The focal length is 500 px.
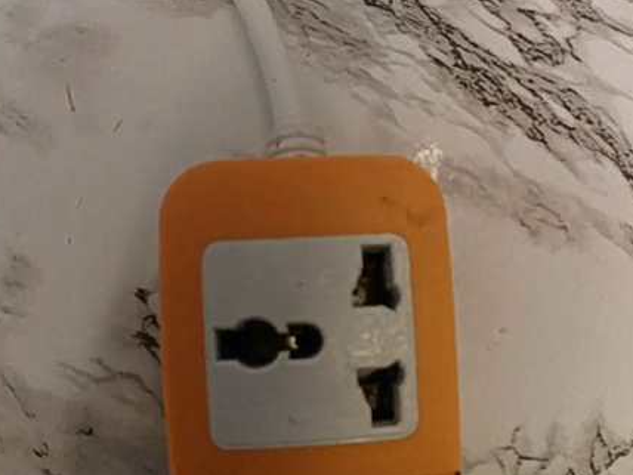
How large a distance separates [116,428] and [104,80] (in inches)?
3.37

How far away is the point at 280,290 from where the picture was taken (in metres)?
0.079

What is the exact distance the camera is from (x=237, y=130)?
11.6cm

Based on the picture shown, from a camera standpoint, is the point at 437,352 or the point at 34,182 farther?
the point at 34,182

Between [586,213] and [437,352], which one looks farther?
[586,213]

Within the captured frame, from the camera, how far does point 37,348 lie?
104 millimetres

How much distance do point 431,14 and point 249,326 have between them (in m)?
0.098

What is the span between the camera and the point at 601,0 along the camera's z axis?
0.432ft

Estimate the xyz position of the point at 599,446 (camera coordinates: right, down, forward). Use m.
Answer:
(0.073, 0.053, 0.107)

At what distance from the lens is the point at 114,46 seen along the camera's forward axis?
0.391 feet

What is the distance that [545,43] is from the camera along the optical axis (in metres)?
0.126

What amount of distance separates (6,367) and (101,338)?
2.8 cm

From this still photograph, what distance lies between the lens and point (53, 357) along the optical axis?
10.4 cm

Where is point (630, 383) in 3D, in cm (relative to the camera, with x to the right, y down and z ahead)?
(8.3, 3.8, 11.0)

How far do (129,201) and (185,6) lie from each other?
0.182ft

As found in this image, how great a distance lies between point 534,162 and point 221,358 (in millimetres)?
91

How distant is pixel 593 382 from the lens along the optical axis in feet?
0.360

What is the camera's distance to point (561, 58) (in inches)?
4.96

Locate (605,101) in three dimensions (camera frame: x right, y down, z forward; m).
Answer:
(0.083, -0.040, 0.124)

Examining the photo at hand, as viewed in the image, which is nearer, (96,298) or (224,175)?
(224,175)

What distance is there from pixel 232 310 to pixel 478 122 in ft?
0.262
